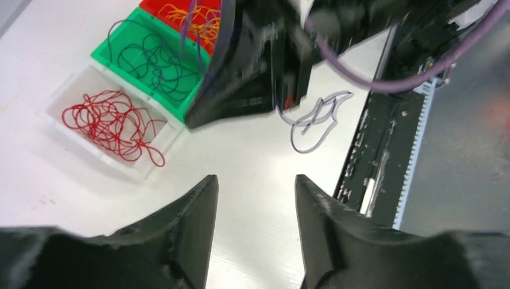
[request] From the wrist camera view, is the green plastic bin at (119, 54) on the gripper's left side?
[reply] Yes
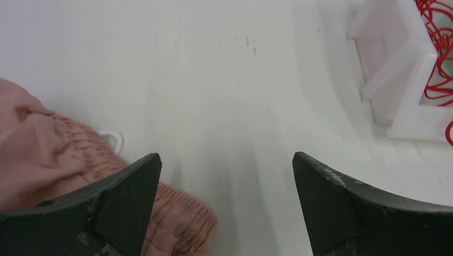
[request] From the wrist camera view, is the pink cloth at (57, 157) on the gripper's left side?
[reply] Yes
